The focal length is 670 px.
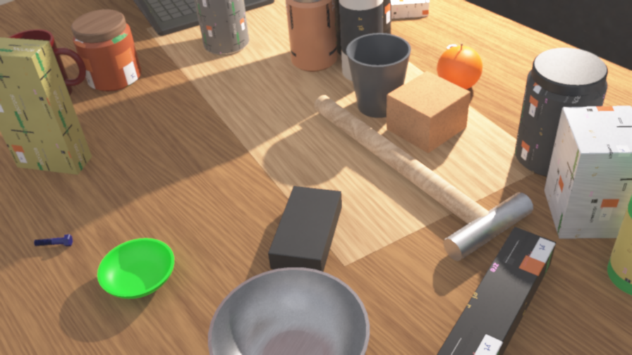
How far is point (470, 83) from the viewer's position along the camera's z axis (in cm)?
91.4

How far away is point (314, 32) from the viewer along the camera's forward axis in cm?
95.0

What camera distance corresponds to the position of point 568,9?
4.074 feet

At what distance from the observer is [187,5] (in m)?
1.165

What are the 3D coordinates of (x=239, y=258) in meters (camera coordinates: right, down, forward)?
(-0.083, 0.089, 0.728)

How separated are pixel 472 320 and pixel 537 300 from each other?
9.4 cm

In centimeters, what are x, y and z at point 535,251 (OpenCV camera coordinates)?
(21.8, 7.3, 66.4)

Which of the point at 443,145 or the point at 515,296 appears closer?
the point at 515,296

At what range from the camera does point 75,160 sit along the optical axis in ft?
2.771

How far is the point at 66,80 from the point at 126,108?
0.342 feet

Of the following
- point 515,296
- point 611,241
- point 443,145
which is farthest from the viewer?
point 443,145

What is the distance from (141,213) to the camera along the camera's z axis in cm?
79.3

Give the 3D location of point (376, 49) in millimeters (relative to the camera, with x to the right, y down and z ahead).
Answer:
(82, -174, 908)

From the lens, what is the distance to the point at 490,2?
1.382 m

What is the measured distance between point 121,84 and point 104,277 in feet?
1.251

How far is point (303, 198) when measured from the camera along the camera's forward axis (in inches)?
29.70

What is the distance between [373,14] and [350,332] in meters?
0.462

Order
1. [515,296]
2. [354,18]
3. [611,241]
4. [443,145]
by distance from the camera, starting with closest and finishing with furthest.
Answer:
[515,296] → [611,241] → [443,145] → [354,18]

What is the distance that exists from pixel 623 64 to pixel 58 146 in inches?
38.01

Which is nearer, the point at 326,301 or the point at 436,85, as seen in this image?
the point at 326,301

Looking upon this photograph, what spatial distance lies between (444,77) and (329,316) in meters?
0.417

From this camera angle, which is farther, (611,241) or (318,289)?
(611,241)

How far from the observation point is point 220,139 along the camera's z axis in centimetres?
89.0
